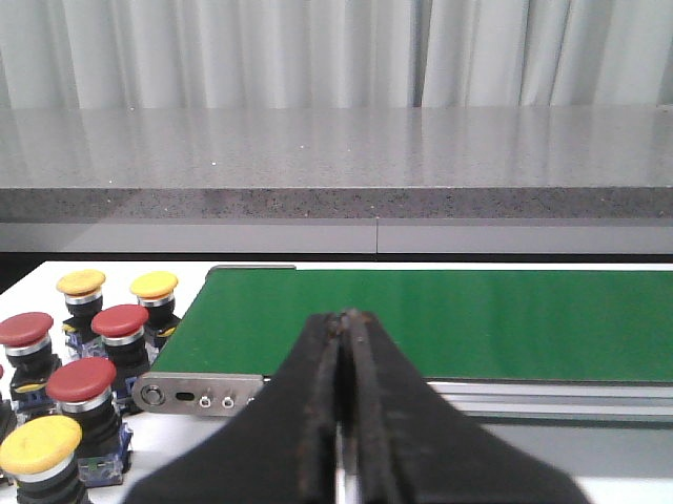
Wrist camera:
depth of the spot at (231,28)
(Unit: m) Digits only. 1.101
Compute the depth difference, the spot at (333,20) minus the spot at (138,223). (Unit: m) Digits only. 0.423
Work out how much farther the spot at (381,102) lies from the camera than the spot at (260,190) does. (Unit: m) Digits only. 0.541
